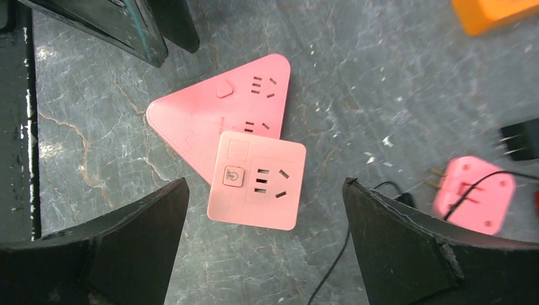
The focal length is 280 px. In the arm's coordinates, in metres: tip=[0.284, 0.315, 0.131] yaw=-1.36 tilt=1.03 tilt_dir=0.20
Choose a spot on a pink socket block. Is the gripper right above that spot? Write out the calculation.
Pink socket block: pixel (255, 190)
Where the gripper would land: (264, 185)
Error right in the image ≈ -0.006 m
Error up in the image ≈ -0.004 m
Image right, in the arm's axes = (cos(yaw), sin(yaw)) = (cos(-1.36), sin(-1.36)) = (0.209, -0.978)
Image up, in the arm's axes = (-sin(yaw), cos(yaw)) = (0.978, 0.209)
Move = error right · image right + error up · image up = -0.006 · (0.209, -0.978) + (-0.004) · (0.978, 0.209) = (-0.005, 0.005) m
New position = tip + move = (0.284, 0.315) + (-0.005, 0.005) = (0.279, 0.320) m
Distance to move = √((-0.005)² + 0.005²) = 0.007 m
Lined up (within 0.02 m)? 0.007 < 0.02, so yes
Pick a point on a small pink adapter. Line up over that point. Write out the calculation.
Small pink adapter: pixel (480, 214)
Where the gripper would land: (264, 185)
Error right in the image ≈ 0.196 m
Error up in the image ≈ -0.025 m
Image right, in the arm's axes = (cos(yaw), sin(yaw)) = (cos(-1.36), sin(-1.36)) = (0.209, -0.978)
Image up, in the arm's axes = (-sin(yaw), cos(yaw)) = (0.978, 0.209)
Move = error right · image right + error up · image up = 0.196 · (0.209, -0.978) + (-0.025) · (0.978, 0.209) = (0.017, -0.197) m
New position = tip + move = (0.284, 0.315) + (0.017, -0.197) = (0.301, 0.118) m
Distance to move = √(0.017² + (-0.197)²) = 0.198 m
Lined up before moving (within 0.02 m)? 0.198 ≥ 0.02, so no
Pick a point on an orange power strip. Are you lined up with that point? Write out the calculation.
Orange power strip: pixel (484, 15)
Where the gripper would land: (264, 185)
Error right in the image ≈ 0.208 m
Error up in the image ≈ 0.161 m
Image right, in the arm's axes = (cos(yaw), sin(yaw)) = (cos(-1.36), sin(-1.36)) = (0.209, -0.978)
Image up, in the arm's axes = (-sin(yaw), cos(yaw)) = (0.978, 0.209)
Move = error right · image right + error up · image up = 0.208 · (0.209, -0.978) + 0.161 · (0.978, 0.209) = (0.201, -0.170) m
New position = tip + move = (0.284, 0.315) + (0.201, -0.170) = (0.485, 0.145) m
Distance to move = √(0.201² + (-0.170)²) = 0.263 m
Lined up (within 0.02 m)? 0.263 ≥ 0.02, so no
